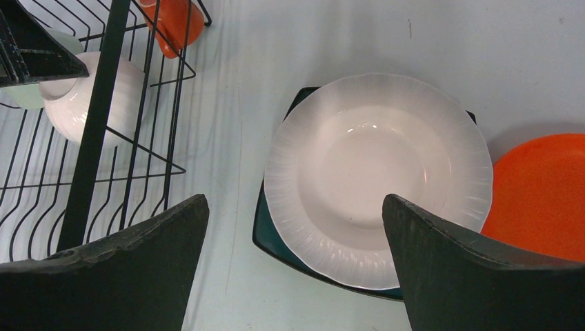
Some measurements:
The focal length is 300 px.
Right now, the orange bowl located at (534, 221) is 218mm from the gripper tips.
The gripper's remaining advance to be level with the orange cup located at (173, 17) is 257mm.
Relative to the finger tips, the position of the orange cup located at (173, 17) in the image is higher.
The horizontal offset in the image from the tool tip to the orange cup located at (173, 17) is 135mm left.
